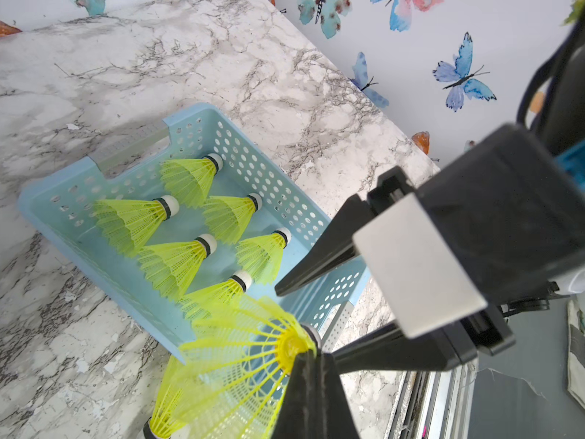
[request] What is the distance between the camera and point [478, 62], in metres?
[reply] 0.492 metres
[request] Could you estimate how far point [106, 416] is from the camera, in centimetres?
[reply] 24.5 centimetres
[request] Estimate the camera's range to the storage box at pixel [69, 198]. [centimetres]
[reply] 24.6 centimetres
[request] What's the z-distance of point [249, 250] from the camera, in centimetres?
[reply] 32.2 centimetres
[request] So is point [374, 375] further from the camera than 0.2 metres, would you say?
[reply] Yes
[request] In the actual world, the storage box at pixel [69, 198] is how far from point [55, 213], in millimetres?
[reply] 17 millimetres
